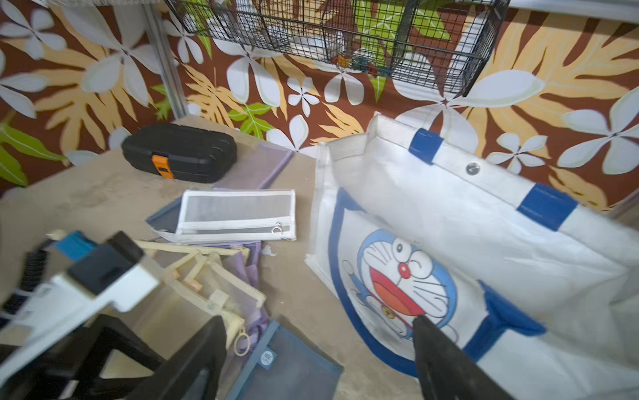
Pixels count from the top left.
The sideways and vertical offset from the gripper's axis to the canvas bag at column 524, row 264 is 8.5 inches right and 2.9 inches down.
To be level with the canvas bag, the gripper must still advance 4.8 inches.
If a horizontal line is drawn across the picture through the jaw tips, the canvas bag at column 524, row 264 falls above it.
